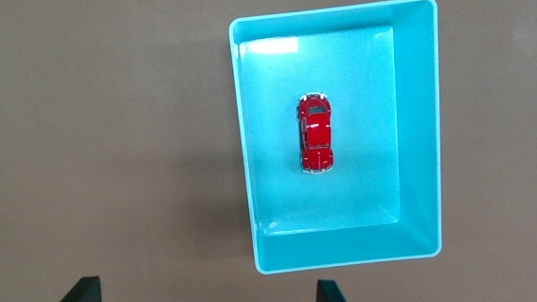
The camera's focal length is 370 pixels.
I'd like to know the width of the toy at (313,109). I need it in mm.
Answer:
42 millimetres
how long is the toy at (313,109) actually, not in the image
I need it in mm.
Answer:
113 millimetres
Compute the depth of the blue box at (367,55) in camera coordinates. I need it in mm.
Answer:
522 millimetres
